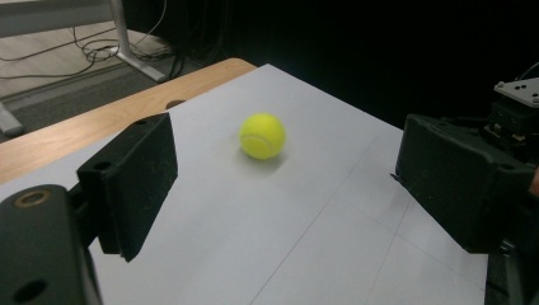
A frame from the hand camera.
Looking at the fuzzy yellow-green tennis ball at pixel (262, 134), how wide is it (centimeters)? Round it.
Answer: Around 6cm across.
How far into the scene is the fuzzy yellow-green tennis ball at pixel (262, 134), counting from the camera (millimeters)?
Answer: About 373mm from the camera.
